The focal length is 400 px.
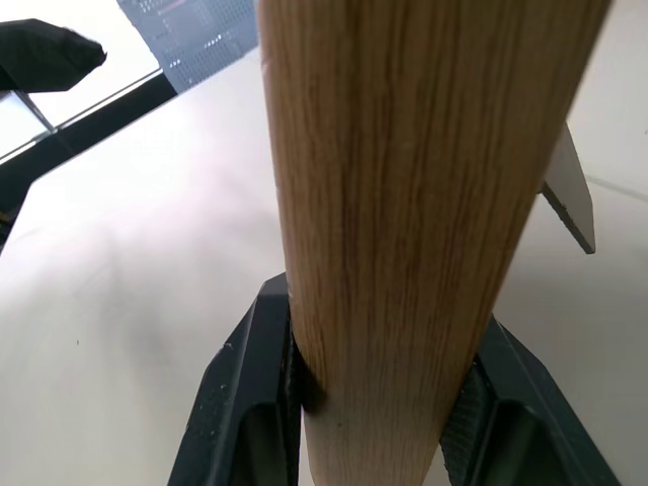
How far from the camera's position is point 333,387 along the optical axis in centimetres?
6.3

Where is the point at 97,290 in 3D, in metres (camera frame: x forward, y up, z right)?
(0.327, -0.039, -0.182)

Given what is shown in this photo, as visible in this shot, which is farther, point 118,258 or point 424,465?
point 118,258

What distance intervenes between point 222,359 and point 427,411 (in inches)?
1.39

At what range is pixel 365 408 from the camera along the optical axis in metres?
0.066

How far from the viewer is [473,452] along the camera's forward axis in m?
0.063

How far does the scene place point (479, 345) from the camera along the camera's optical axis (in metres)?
0.065

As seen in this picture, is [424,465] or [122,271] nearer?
[424,465]

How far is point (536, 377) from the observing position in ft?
0.200

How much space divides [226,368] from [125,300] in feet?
0.903

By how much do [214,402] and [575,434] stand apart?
0.052 m

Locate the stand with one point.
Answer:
[570,196]

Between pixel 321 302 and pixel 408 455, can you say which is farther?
pixel 408 455

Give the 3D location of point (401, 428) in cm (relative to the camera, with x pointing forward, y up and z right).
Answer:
(7.0, -3.3, 1.5)

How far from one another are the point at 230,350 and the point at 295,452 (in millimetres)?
20

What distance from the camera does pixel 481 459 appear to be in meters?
0.062

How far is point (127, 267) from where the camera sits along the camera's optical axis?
33.4cm

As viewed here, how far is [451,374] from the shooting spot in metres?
0.062
